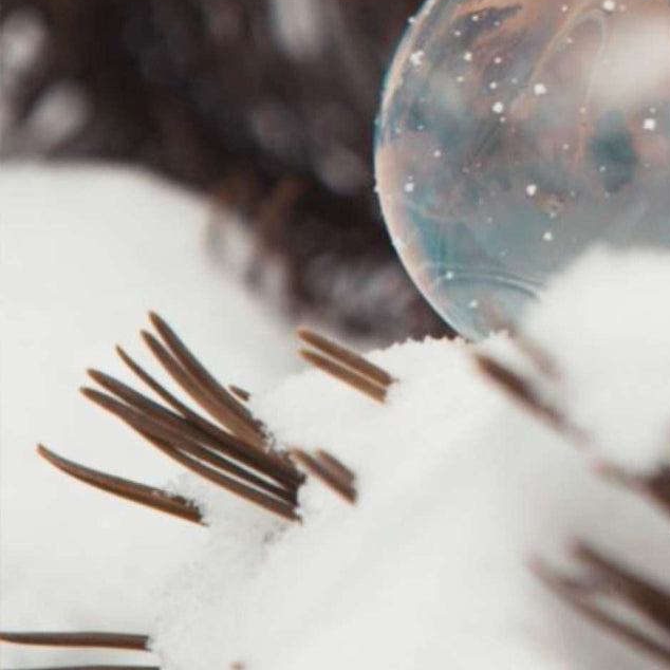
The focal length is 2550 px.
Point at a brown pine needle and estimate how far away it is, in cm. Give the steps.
Location: (125, 487)
Edge pixels: (37, 450), (201, 516)
Apparent size = √((201 − 37)² + (516 − 450)²) = 177 px
Physical size ≈ 1.6 cm
Distance from the camera = focal length × physical size / apparent size = 2550 × 1.6 / 177 = 23.1 cm
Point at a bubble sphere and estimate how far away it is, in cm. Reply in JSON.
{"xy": [605, 111], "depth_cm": 24.1}
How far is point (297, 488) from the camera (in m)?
0.226
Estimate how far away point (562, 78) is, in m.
0.243
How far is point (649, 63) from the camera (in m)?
0.243
